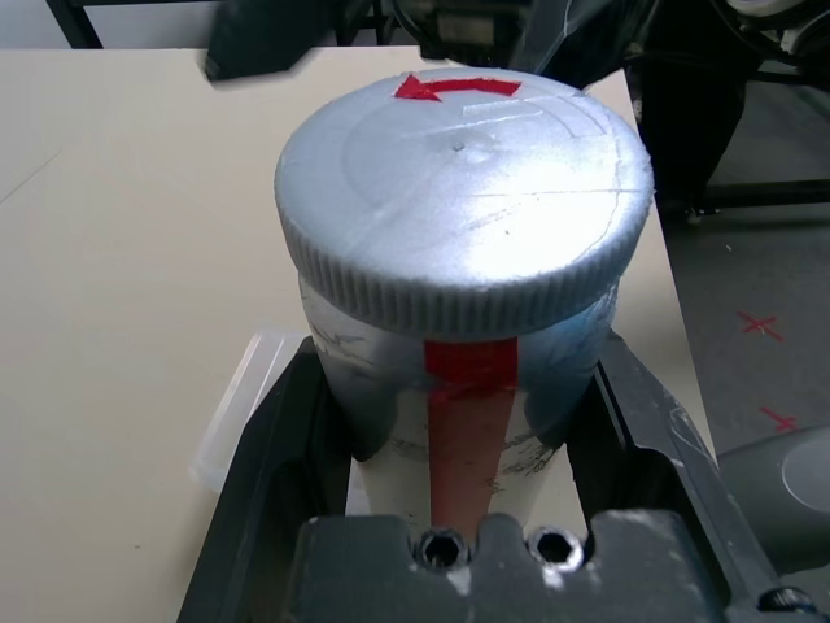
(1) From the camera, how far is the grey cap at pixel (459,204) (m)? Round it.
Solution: 0.07 meters
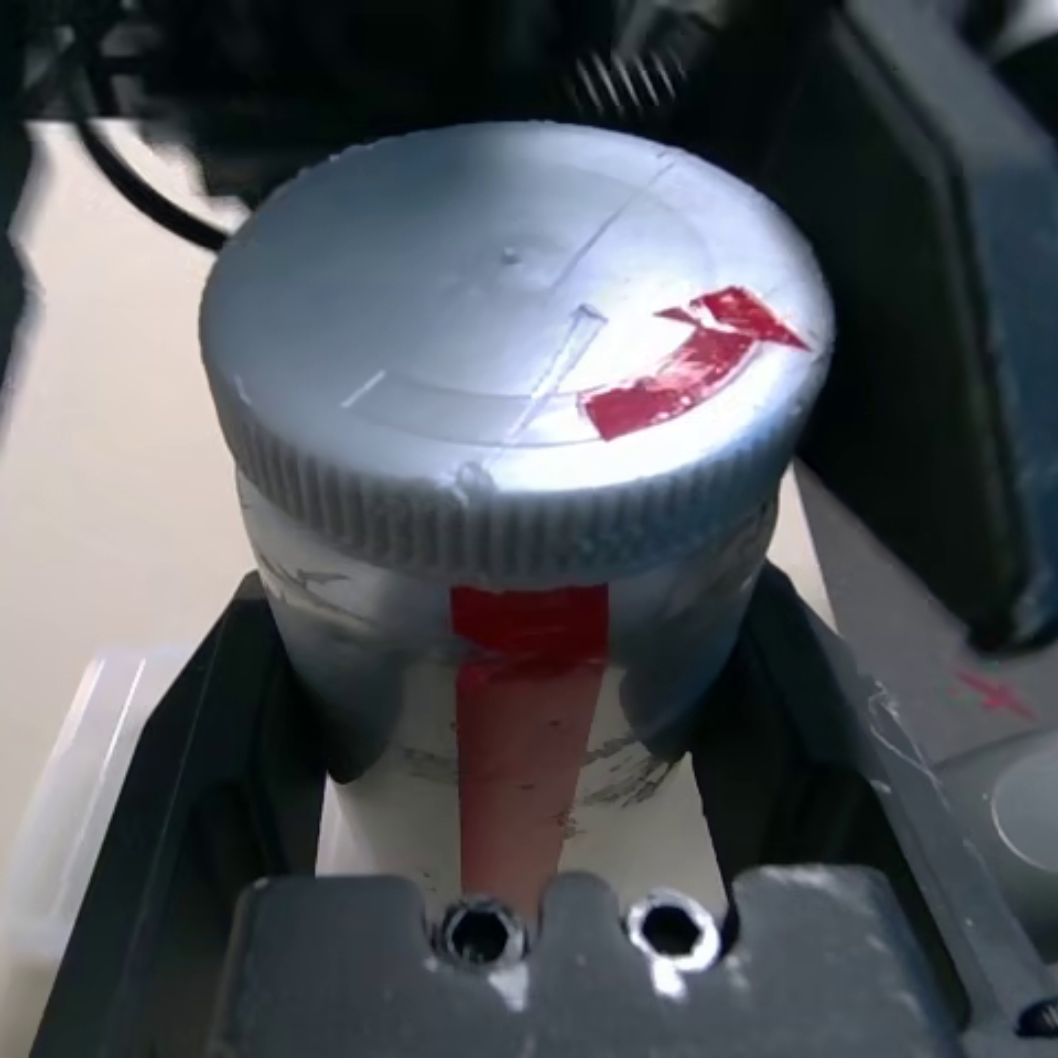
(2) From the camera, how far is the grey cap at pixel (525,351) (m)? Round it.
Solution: 0.08 meters
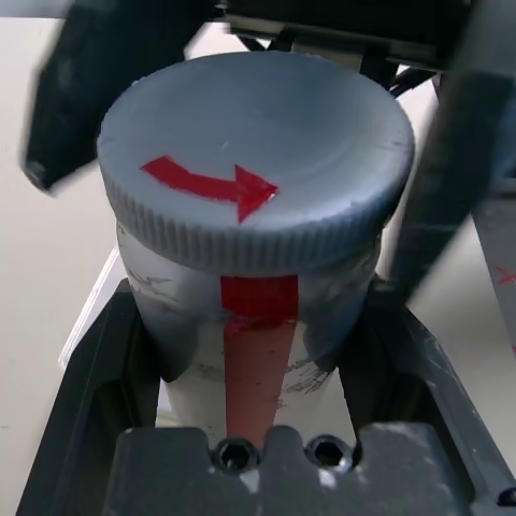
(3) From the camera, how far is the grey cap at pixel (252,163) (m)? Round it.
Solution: 0.07 meters
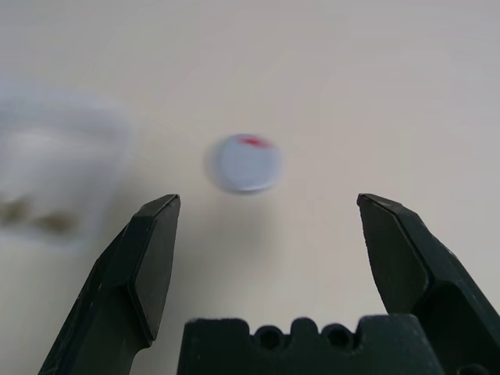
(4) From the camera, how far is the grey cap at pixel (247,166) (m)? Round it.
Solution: 0.23 meters
